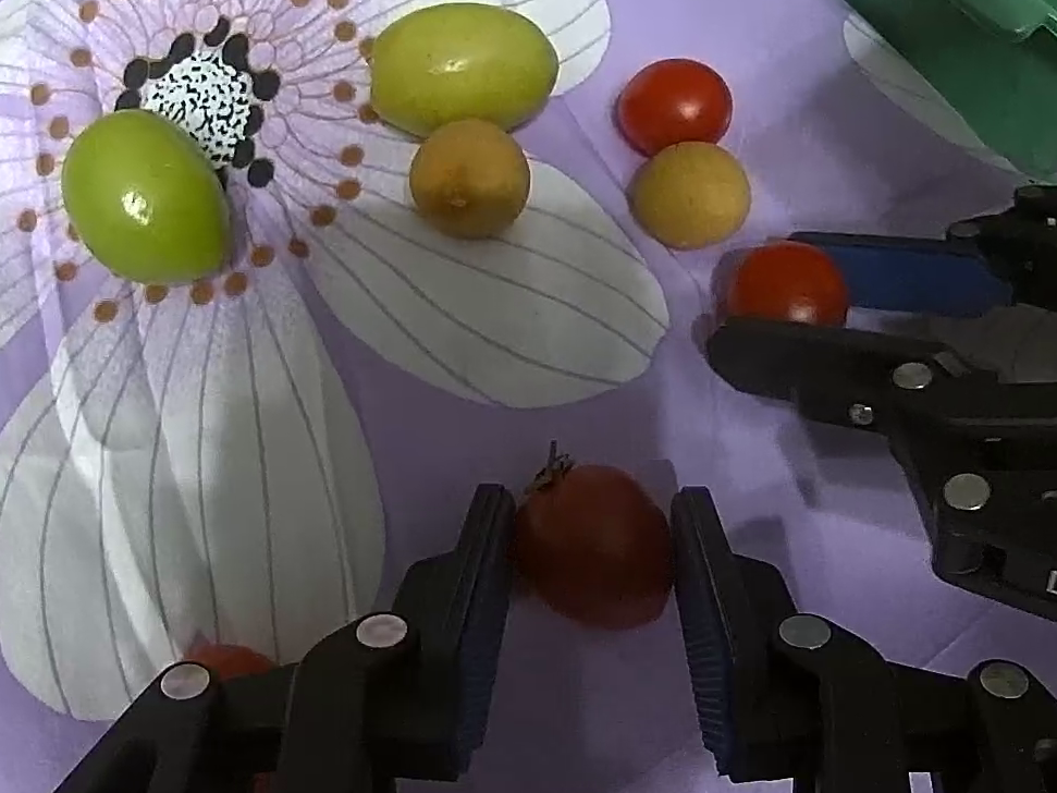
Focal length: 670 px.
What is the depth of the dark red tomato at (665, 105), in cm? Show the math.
True span ≈ 3.0 cm
Edge pixels: (616, 116), (729, 93)
Span in the image = √((729 - 616)² + (116 - 93)²) = 115 px
Distance = focal length × true span / span in the image = 670 × 3.0 / 115 = 17.5 cm
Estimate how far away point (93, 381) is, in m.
0.111
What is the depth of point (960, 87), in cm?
18.0
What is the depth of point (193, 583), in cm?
10.4
